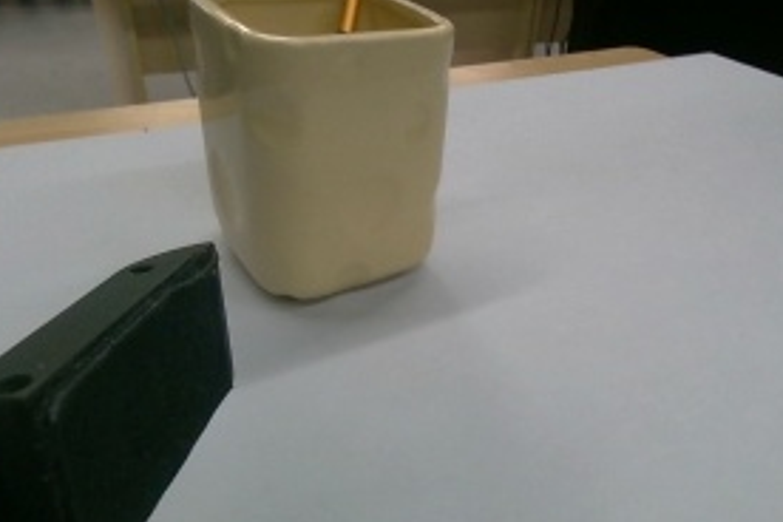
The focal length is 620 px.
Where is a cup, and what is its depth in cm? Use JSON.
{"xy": [324, 100], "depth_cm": 20.9}
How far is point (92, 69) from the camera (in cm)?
241.9
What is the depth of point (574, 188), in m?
0.382
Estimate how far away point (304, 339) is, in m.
0.244
